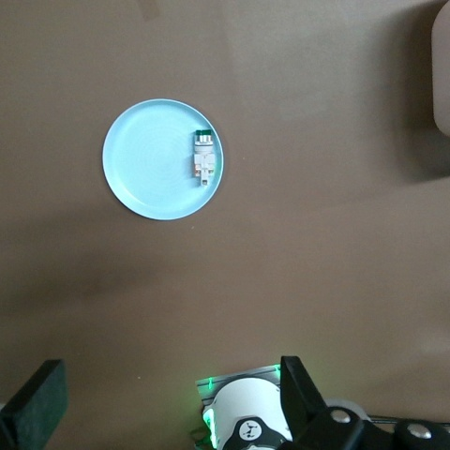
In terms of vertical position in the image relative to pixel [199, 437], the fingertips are further up.
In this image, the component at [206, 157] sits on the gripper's right.
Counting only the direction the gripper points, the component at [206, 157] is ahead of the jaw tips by 15.2 inches.
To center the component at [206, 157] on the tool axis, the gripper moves 0.9 inches right and 5.3 inches up.
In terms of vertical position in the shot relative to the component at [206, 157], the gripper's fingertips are further down.
